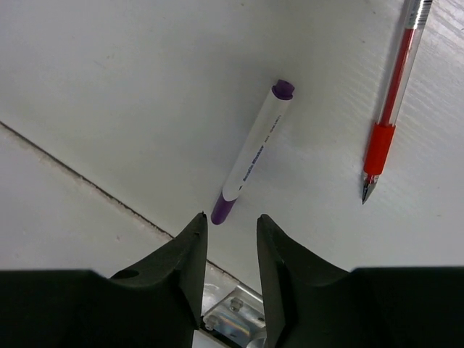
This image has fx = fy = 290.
Prompt: Scanning the image column by column from right to left, which do you reach first, the red pen located at (392, 109) or the purple pen located at (251, 150)?
A) the red pen
B) the purple pen
Response: A

Prompt: Moving from the red pen located at (392, 109) to the purple pen located at (251, 150), does the horizontal pixel coordinate increase?
A) no
B) yes
Response: A

